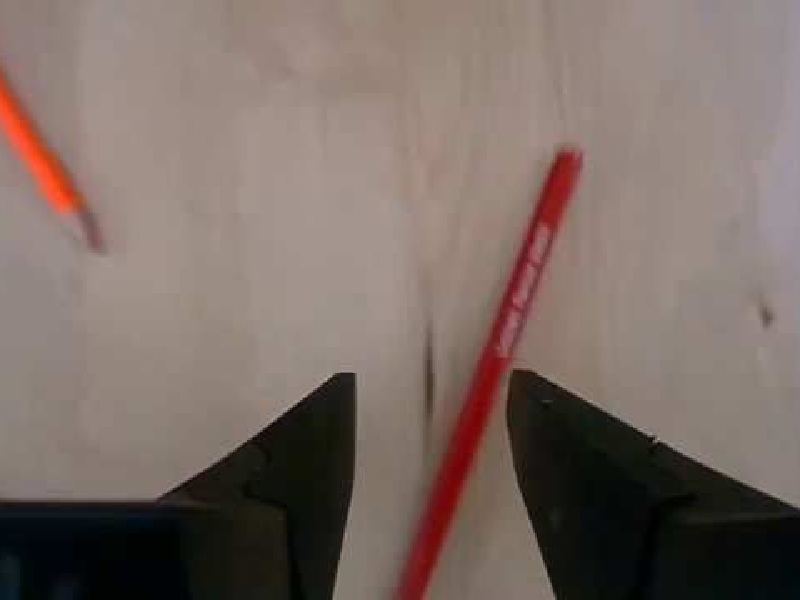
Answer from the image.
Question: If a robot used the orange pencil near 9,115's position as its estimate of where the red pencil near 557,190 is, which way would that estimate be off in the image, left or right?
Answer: left

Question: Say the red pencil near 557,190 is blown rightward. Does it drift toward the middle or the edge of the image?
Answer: the edge

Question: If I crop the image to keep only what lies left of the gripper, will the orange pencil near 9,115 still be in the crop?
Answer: yes

